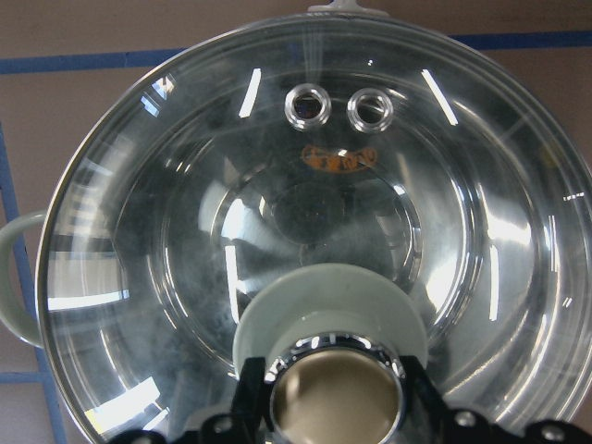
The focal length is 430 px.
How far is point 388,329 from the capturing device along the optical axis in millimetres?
151

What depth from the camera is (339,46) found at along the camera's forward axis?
0.17m

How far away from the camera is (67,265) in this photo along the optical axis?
0.610 ft

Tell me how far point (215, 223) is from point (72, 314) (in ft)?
0.28

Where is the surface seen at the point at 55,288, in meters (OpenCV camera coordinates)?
(-0.106, 0.030, 0.184)

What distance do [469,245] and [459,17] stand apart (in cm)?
15.2

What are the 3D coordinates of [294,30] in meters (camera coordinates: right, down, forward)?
(-0.003, -0.073, 0.166)

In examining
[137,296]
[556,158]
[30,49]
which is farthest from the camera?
[30,49]

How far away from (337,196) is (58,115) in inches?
7.87

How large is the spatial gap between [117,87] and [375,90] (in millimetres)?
183

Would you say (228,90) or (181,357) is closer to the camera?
(228,90)

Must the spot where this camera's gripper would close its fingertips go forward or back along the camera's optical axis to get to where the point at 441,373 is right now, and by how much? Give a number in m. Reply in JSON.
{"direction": "forward", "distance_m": 0.077}

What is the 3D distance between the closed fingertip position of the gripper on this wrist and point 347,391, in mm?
30

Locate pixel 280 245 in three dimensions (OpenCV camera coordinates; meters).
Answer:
(-0.012, 0.016, 0.253)

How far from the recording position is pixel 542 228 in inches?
7.60

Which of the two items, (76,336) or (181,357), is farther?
(181,357)

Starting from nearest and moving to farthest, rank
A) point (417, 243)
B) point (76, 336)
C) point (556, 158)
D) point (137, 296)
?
1. point (556, 158)
2. point (76, 336)
3. point (137, 296)
4. point (417, 243)

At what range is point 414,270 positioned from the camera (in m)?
0.26

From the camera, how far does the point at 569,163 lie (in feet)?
0.56

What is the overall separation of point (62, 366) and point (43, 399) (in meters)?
0.21

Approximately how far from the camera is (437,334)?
0.803 feet

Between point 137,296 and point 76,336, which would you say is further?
point 137,296

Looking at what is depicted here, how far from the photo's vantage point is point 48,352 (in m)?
0.18

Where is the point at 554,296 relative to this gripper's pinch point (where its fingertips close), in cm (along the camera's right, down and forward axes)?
(10.3, -2.5, 3.2)

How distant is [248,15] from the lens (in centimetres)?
27.7

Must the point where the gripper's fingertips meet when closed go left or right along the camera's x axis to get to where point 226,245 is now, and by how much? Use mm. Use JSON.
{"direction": "left", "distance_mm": 54}

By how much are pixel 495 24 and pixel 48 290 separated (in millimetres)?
299
